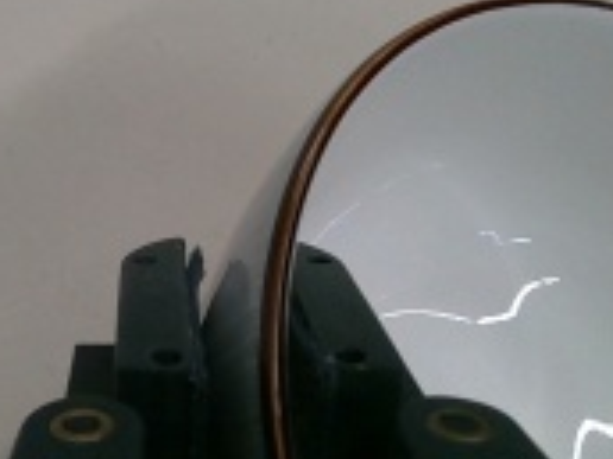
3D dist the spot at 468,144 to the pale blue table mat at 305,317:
No pale blue table mat visible
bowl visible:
True
